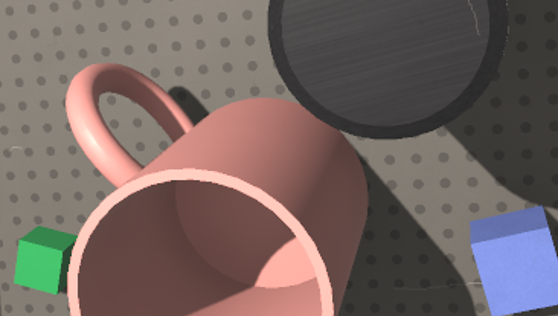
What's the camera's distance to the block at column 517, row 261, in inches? About 13.4 in.
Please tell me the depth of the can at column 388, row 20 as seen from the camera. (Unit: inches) About 8.6 in.
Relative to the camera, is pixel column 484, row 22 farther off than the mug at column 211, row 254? No.
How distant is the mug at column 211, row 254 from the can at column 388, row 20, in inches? About 7.1 in.
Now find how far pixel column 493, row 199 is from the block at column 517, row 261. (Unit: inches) About 1.2 in.
